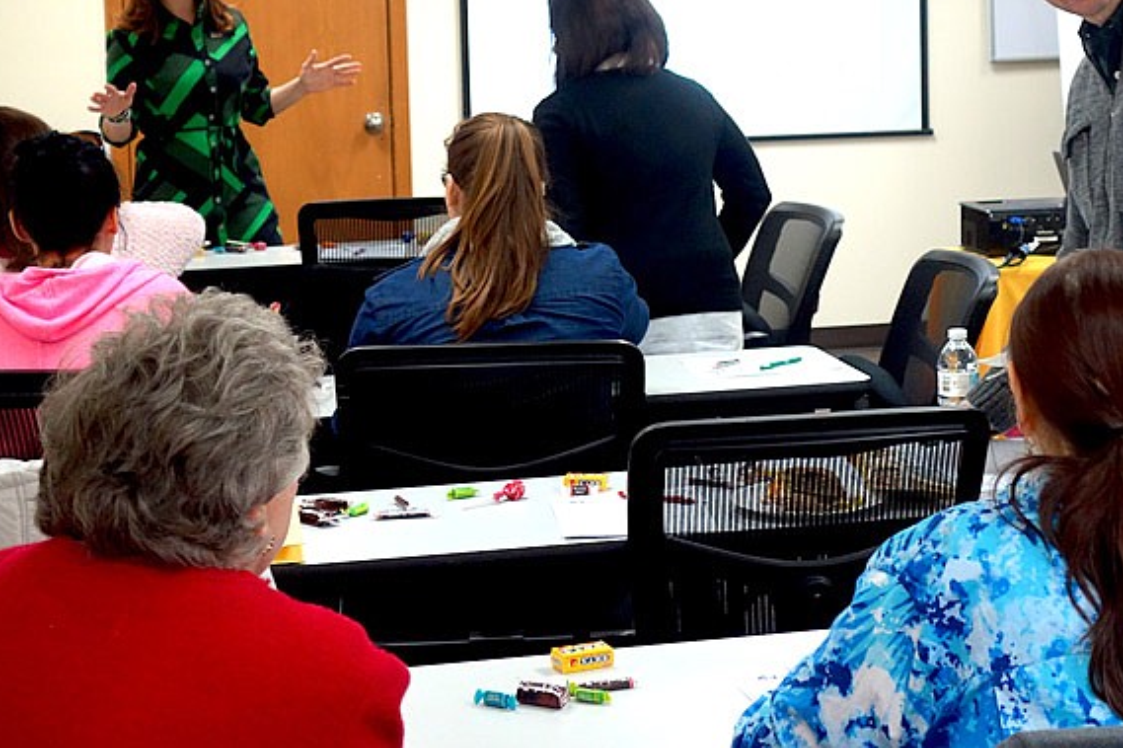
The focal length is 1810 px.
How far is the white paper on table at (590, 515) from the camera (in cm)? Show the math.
Endpoints: (554, 515), (628, 515)
True span ~ 11.2 cm
Span in pixels = 628 - 554 = 74 px
Depth = focal length * true span / span in pixels = 1810 * 11.2 / 74 = 273.9 cm
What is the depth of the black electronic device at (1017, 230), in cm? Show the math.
Endpoints: (960, 228), (1065, 225)
True span ~ 37.8 cm
Span in pixels = sqrt((1065 - 960)**2 + (228 - 225)**2) = 105 px
Depth = focal length * true span / span in pixels = 1810 * 37.8 / 105 = 651.6 cm
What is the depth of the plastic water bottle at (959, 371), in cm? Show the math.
Endpoints: (956, 327), (956, 405)
True span ~ 16.7 cm
Span in pixels = 405 - 327 = 78 px
Depth = focal length * true span / span in pixels = 1810 * 16.7 / 78 = 387.5 cm
